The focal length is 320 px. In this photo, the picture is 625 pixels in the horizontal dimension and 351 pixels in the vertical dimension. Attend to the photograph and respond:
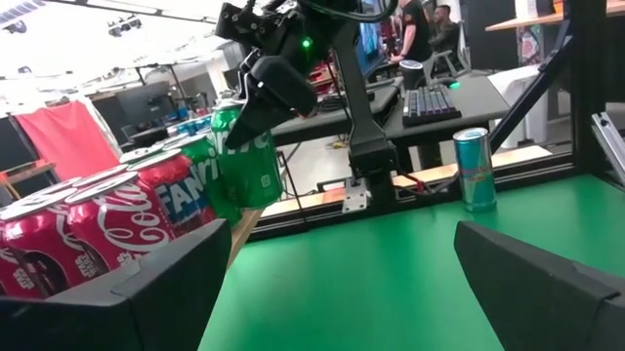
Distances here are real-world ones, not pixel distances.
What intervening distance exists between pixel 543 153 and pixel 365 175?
1.274 ft

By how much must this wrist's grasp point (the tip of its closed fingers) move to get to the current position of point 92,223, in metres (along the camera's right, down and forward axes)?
(-0.172, 0.014, 0.118)

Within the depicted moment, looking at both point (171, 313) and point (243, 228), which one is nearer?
point (171, 313)

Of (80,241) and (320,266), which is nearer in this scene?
(80,241)

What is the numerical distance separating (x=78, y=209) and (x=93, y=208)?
0.47 inches

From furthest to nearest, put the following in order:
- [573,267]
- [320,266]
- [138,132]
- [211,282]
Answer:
1. [138,132]
2. [320,266]
3. [211,282]
4. [573,267]

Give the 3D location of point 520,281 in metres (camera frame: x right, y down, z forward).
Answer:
(0.051, 0.025, 0.077)

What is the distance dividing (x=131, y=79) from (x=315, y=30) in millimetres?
5435

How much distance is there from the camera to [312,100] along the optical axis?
0.933 feet

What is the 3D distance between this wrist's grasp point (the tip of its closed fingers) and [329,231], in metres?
0.531

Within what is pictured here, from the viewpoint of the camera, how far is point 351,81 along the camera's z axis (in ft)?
1.898

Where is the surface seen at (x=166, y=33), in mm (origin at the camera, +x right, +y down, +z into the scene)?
(-2244, -2184, 4726)

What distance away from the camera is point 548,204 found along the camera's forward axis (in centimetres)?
50.0

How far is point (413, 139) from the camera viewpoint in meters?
0.879

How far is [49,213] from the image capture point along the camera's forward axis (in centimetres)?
25.0

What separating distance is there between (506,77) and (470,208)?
2.410 m

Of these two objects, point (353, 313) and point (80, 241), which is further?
point (353, 313)

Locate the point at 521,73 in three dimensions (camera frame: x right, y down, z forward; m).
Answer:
(1.587, -0.805, 2.404)

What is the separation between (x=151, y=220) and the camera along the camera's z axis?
0.252 m

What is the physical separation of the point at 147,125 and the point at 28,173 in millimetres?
1253

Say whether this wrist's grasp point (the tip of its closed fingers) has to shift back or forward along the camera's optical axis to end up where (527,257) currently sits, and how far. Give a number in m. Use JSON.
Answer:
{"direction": "back", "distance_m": 0.034}

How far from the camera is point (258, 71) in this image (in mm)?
265

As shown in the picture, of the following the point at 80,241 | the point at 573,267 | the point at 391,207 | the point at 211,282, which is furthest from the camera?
the point at 391,207

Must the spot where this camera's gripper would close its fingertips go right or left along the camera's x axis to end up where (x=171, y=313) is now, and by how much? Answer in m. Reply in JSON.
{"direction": "left", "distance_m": 0.043}

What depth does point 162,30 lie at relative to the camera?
4.701 meters

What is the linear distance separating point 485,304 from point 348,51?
543mm

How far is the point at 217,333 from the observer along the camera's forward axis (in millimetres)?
457
